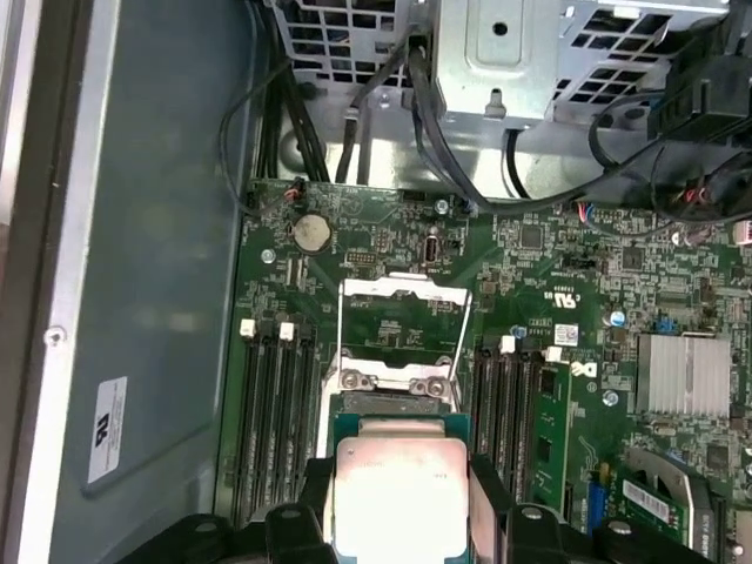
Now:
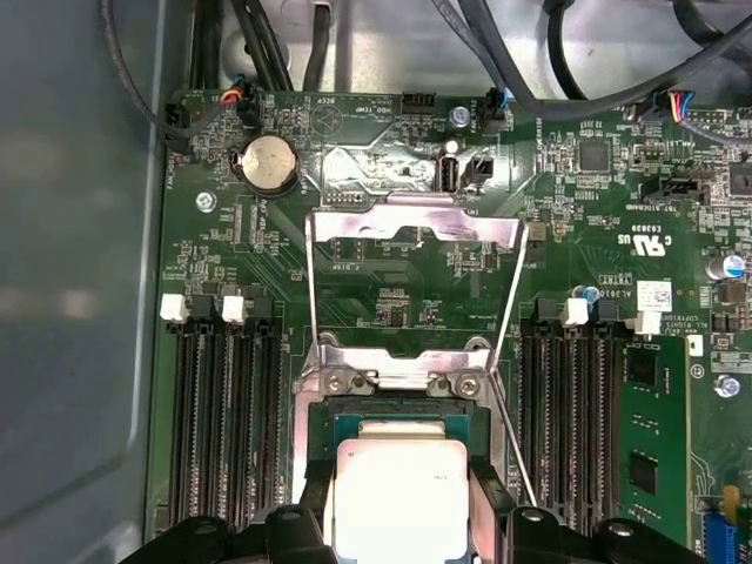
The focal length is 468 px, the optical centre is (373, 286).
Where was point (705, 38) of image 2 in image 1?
[607, 165]
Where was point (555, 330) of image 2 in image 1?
[495, 355]
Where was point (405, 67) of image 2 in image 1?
[407, 165]
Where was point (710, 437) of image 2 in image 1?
[597, 431]
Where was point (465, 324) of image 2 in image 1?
[437, 347]
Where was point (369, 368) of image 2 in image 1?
[372, 373]
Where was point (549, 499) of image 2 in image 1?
hidden
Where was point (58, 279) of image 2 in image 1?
[192, 311]
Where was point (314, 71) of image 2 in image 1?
[344, 164]
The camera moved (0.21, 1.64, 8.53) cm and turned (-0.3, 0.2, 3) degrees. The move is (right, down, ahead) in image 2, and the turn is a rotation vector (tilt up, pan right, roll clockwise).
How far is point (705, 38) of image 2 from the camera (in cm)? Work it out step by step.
Match in image 1: (607, 165)
Lens distortion: small
Corrected for the turn = (607, 165) rotated by (0.3, -0.2, -3) degrees = (599, 151)
Shift in y = 151 - 38 = 113 px
Pixels from centre = 151 - 286 = -135 px
Depth = (focal length · move down - pixels from centre · move ahead) / shift = (468 · 1.64 - (-135) · 8.53) / 113 = (767.52 - (-1151.55)) / 113 = 1919.07 / 113 = 17.0 cm
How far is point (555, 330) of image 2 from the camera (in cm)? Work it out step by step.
Match in image 1: (495, 355)
Lens distortion: small
Corrected for the turn = (495, 355) rotated by (0.3, -0.2, -3) degrees = (497, 346)
Shift in x = 497 - 555 = -58 px
Pixels from centre = 497 - 373 = 124 px
Depth = (focal length · move right - pixels from centre · move ahead) / shift = (468 · 0.21 - 124 · 8.53) / (-58) = (98.28 - 1057.72) / (-58) = -959.44 / (-58) = 16.5 cm
